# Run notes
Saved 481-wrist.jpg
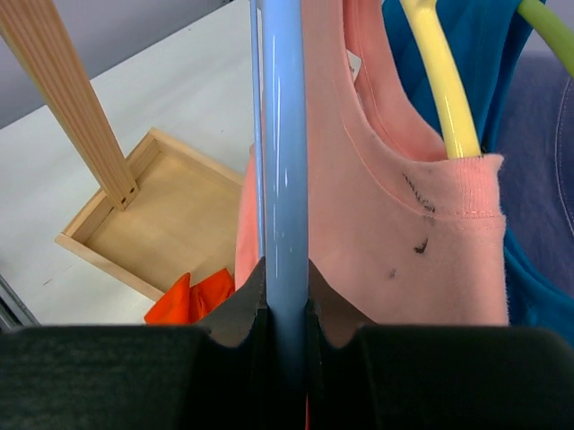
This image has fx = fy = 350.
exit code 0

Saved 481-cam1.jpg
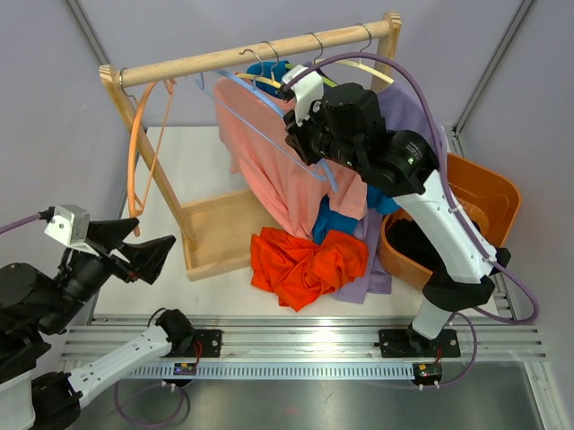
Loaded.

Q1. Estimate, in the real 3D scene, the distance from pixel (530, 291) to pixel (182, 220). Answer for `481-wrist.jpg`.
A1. 53 cm.

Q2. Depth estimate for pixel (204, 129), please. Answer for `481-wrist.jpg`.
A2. 67 cm.

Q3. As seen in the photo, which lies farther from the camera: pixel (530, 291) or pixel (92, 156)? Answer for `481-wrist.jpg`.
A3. Pixel (92, 156).

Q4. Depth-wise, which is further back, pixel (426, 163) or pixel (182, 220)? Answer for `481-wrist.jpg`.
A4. Pixel (182, 220).

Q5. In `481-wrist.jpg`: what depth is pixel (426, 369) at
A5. 3 cm.

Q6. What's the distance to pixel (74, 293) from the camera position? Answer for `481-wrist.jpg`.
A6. 54 cm.

